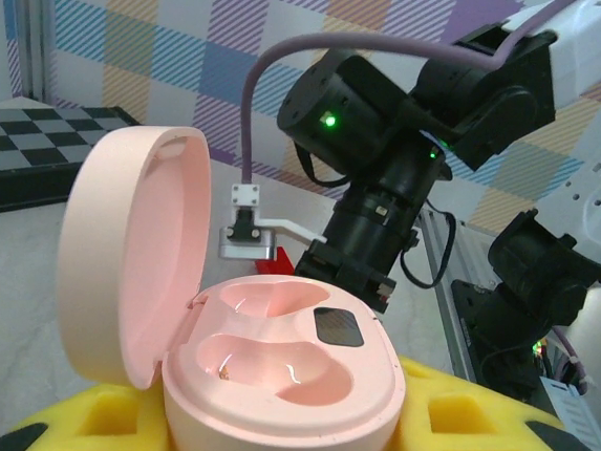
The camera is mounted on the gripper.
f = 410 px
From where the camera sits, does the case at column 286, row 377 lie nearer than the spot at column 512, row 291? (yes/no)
yes
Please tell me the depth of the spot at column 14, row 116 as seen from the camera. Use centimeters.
51.3 centimeters
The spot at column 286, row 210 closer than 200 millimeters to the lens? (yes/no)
no
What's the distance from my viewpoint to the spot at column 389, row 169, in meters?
0.291 meters
